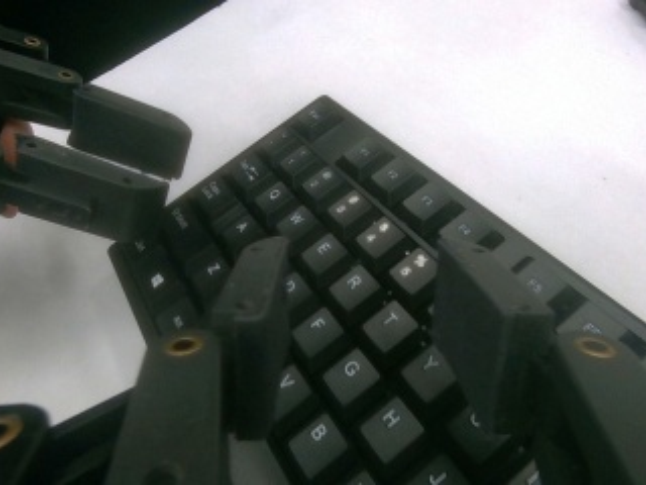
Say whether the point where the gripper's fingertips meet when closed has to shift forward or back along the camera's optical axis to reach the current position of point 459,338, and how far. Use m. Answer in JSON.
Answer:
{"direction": "back", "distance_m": 0.028}

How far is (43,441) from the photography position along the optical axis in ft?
0.176

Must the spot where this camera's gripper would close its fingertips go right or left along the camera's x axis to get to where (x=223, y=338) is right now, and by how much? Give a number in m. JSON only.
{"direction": "left", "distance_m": 0.024}

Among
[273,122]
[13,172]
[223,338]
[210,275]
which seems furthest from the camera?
[273,122]

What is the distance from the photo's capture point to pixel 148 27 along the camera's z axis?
36.5 cm

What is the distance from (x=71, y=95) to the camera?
0.516 ft

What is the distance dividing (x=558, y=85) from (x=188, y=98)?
0.214 metres

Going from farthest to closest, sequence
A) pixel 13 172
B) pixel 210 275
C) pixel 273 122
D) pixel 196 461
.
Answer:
pixel 273 122 > pixel 210 275 > pixel 13 172 > pixel 196 461

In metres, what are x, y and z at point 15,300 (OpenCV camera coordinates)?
(-0.153, 0.029, 0.216)

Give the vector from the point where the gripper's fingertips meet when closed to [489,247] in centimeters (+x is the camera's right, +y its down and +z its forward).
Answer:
(4.7, -0.5, 3.4)

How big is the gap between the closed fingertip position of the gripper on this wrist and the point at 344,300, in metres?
0.037

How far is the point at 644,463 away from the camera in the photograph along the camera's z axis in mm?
47

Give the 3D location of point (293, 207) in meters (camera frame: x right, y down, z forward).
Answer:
(-0.012, -0.014, 0.178)

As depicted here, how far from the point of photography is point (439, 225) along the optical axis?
0.508 feet

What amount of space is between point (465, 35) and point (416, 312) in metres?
0.184

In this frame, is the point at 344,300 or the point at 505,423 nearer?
the point at 505,423

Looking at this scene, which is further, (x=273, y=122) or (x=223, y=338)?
(x=273, y=122)

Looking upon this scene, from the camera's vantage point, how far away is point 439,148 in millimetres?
204

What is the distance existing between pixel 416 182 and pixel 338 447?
0.320 ft

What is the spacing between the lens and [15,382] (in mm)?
187

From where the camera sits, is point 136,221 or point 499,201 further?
point 499,201

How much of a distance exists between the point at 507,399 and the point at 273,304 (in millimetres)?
42

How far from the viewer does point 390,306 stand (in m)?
0.140

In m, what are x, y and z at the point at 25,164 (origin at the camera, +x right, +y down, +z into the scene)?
(-0.081, -0.021, 0.119)

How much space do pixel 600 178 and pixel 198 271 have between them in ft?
0.535

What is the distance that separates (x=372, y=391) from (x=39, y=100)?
154 millimetres

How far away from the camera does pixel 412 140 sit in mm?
211
